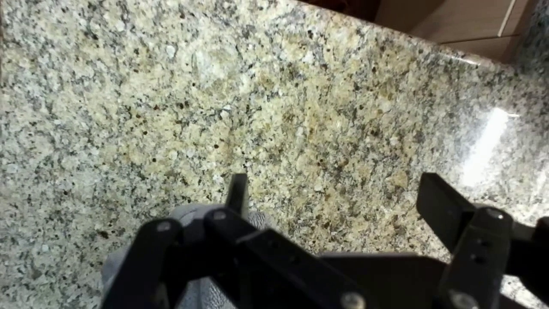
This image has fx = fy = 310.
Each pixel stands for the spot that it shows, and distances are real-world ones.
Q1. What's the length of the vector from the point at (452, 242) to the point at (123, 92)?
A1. 34.3 centimeters.

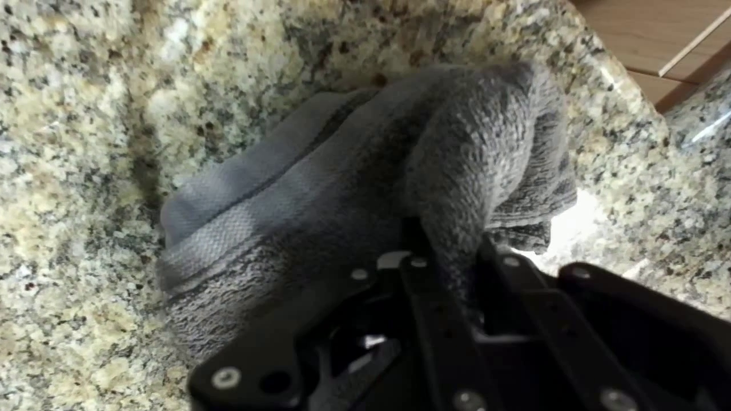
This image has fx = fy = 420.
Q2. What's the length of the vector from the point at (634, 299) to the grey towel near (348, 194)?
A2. 10.8 centimeters.

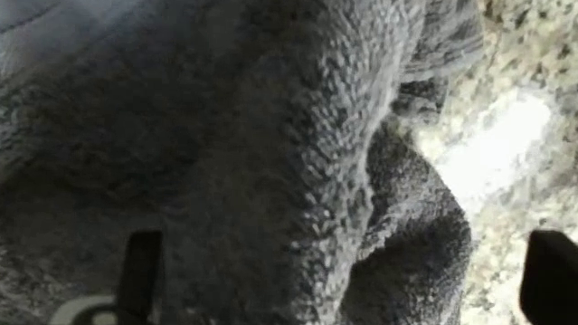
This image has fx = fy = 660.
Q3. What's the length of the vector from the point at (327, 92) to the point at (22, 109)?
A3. 9.9 centimeters.

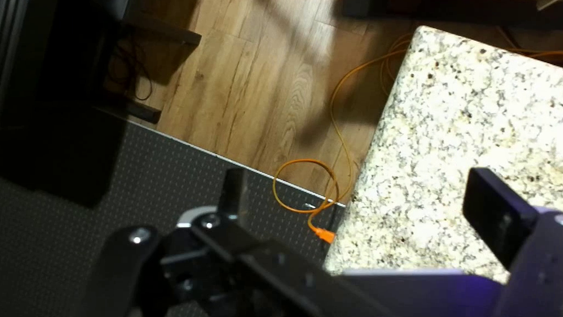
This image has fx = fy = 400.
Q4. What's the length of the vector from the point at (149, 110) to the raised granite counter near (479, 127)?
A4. 131.0 centimeters.

